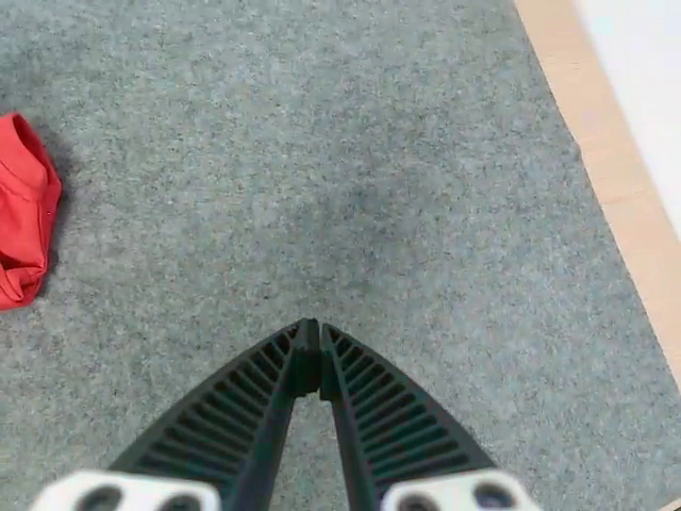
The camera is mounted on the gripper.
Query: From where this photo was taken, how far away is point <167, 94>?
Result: 35.5 cm.
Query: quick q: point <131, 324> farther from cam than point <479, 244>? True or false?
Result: False.
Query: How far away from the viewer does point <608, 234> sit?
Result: 42.1 cm.
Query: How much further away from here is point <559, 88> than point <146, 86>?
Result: 9.5 cm.
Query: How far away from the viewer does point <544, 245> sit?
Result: 40.3 cm.
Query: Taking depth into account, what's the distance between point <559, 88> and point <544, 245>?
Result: 15.6 cm.
